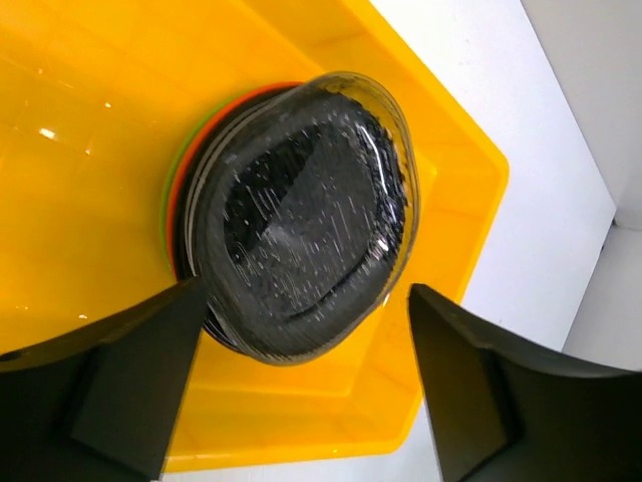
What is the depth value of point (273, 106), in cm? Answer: 18.6 centimeters
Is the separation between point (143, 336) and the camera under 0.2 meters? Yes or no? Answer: Yes
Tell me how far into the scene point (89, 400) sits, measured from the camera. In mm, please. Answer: 78 millimeters
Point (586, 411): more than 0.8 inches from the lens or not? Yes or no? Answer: Yes
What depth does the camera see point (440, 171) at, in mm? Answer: 342 millimeters
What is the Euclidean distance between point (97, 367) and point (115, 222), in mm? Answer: 134 millimeters
